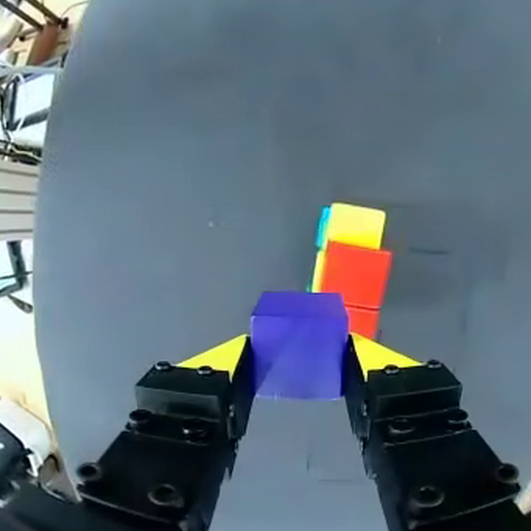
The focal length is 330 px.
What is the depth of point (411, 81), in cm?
27.3
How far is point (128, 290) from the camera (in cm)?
27.6
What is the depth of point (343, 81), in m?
0.273
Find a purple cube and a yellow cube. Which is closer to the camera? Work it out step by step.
Purple cube: at (298, 332), depth ~ 8.9 cm
Yellow cube: at (357, 226), depth ~ 18.6 cm
Depths: 8.9 < 18.6
Closer: purple cube
